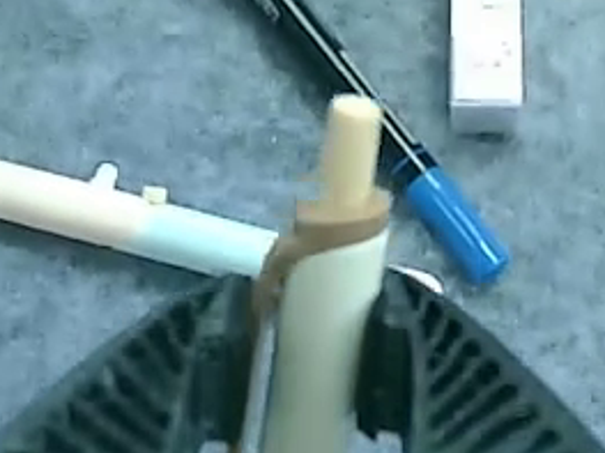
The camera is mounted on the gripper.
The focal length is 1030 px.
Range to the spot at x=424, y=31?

236 millimeters

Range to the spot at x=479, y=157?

226 millimeters

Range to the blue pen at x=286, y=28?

232 millimeters

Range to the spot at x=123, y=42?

241 millimeters

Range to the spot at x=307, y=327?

121 millimeters

